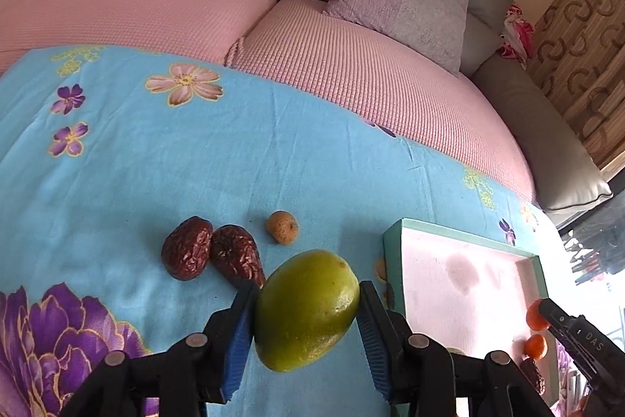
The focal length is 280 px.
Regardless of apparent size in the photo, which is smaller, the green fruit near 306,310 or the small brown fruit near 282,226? small brown fruit
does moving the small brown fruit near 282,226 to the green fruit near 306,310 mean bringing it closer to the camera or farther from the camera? closer
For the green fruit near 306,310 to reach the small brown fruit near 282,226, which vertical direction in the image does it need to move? up
